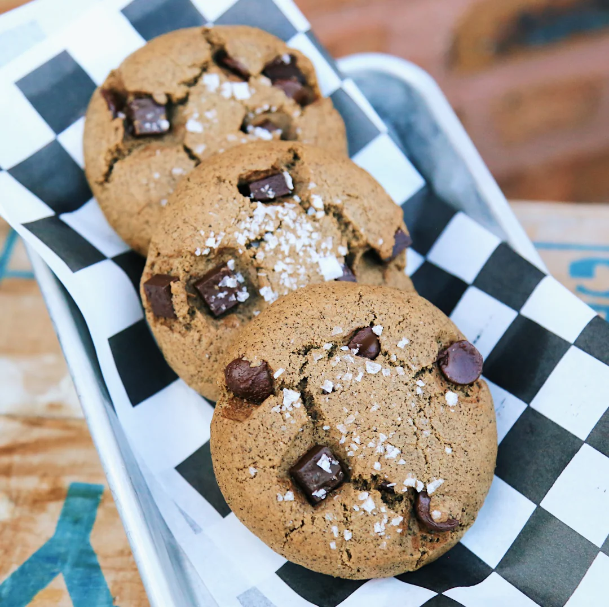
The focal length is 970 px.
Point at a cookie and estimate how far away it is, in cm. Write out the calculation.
Position in the image: (354, 431)
Opposite edges: (305, 287), (405, 570)
Size in pixels = √((405 − 305)² + (570 − 287)²) = 300 px
Physical size ≈ 8.4 cm
Distance = focal length × physical size ÷ size in pixels = 970 × 8.4 ÷ 300 = 27.2 cm
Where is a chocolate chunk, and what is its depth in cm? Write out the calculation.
Position in the image: (317, 473)
Opposite edges: (311, 502), (324, 445)
Size in pixels = √((324 − 311)² + (502 − 445)²) = 58 px
Physical size ≈ 1.6 cm
Distance = focal length × physical size ÷ size in pixels = 970 × 1.6 ÷ 58 = 26.8 cm
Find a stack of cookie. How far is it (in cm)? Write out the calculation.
Position in the image: (293, 303)
Opposite edges: (157, 39), (420, 563)
Size in pixels = √((420 − 157)² + (563 − 39)²) = 586 px
Physical size ≈ 17.3 cm
Distance = focal length × physical size ÷ size in pixels = 970 × 17.3 ÷ 586 = 28.6 cm
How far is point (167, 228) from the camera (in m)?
0.290
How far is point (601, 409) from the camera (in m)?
0.284
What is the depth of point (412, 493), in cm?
27.1
